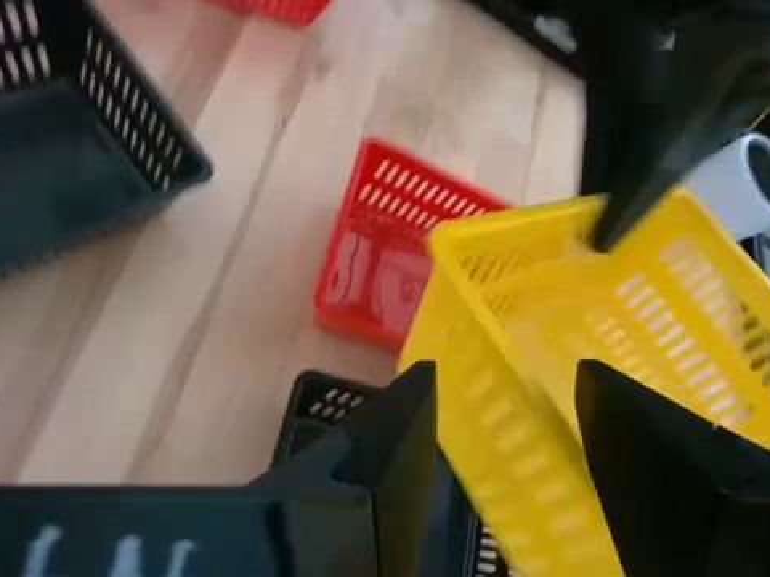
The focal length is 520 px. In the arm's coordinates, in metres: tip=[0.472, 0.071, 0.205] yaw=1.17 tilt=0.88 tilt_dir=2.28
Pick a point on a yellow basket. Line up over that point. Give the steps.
Yellow basket: at (666, 306)
Going straight down, the gripper lands at: (488, 386)
Offset right in the image ≈ 0.107 m
Offset up in the image ≈ 0.052 m
Image right, in the arm's axes = (cos(yaw), sin(yaw)) = (cos(1.17), sin(1.17)) = (0.390, 0.921)
Image up, in the arm's axes = (-sin(yaw), cos(yaw)) = (-0.921, 0.390)
Move = offset right × image right + offset up × image up = 0.107 × (0.390, 0.921) + 0.052 × (-0.921, 0.390) = (-0.006, 0.119) m
New position = tip + move = (0.472, 0.071) + (-0.006, 0.119) = (0.466, 0.190) m
Distance to move = √((-0.006)² + 0.119²) = 0.119 m
Lined up before moving (within 0.02 m)? 0.119 ≥ 0.02, so no
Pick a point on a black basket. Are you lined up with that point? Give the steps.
Black basket: at (71, 153)
Going straight down, the gripper lands at: (488, 386)
Offset right in the image ≈ -0.132 m
Offset up in the image ≈ 0.141 m
Image right, in the arm's axes = (cos(yaw), sin(yaw)) = (cos(1.17), sin(1.17)) = (0.390, 0.921)
Image up, in the arm's axes = (-sin(yaw), cos(yaw)) = (-0.921, 0.390)
Move = offset right × image right + offset up × image up = -0.132 × (0.390, 0.921) + 0.141 × (-0.921, 0.390) = (-0.181, -0.067) m
New position = tip + move = (0.472, 0.071) + (-0.181, -0.067) = (0.291, 0.004) m
Distance to move = √((-0.181)² + (-0.067)²) = 0.193 m
Lined up (within 0.02 m)? 0.193 ≥ 0.02, so no
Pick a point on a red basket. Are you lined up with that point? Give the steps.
Red basket: at (406, 197)
Going straight down, the gripper lands at: (488, 386)
Offset right in the image ≈ 0.045 m (as if seen from straight overhead; perspective puts the point's pixel left of the landing spot)
Offset up in the image ≈ 0.159 m
Image right, in the arm's axes = (cos(yaw), sin(yaw)) = (cos(1.17), sin(1.17)) = (0.390, 0.921)
Image up, in the arm's axes = (-sin(yaw), cos(yaw)) = (-0.921, 0.390)
Move = offset right × image right + offset up × image up = 0.045 × (0.390, 0.921) + 0.159 × (-0.921, 0.390) = (-0.129, 0.103) m
New position = tip + move = (0.472, 0.071) + (-0.129, 0.103) = (0.343, 0.174) m
Distance to move = √((-0.129)² + 0.103²) = 0.165 m
Lined up (within 0.02 m)? 0.165 ≥ 0.02, so no
